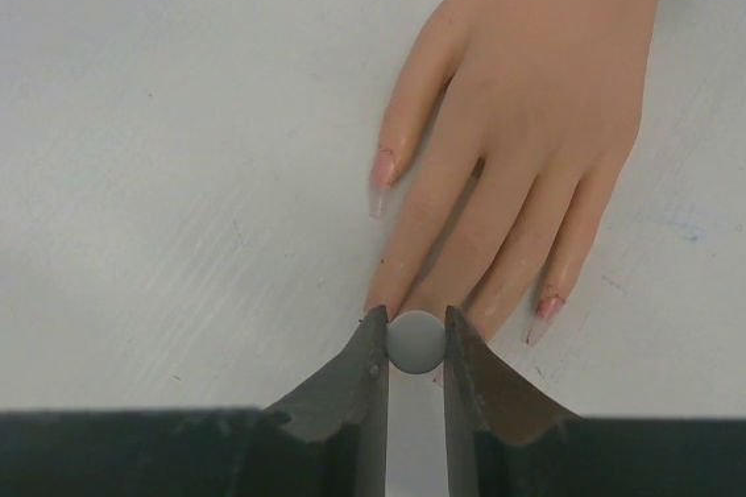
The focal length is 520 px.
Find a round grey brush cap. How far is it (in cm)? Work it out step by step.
Location: (417, 332)
Edge pixels: (415, 311), (415, 373)
Size in pixels = 373 - 311 = 62 px
Real size ≈ 1.5 cm
Distance = focal length * real size / size in pixels = 520 * 1.5 / 62 = 12.6 cm
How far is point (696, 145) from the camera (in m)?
0.203
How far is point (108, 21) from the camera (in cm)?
20.7
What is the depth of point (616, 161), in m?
0.176
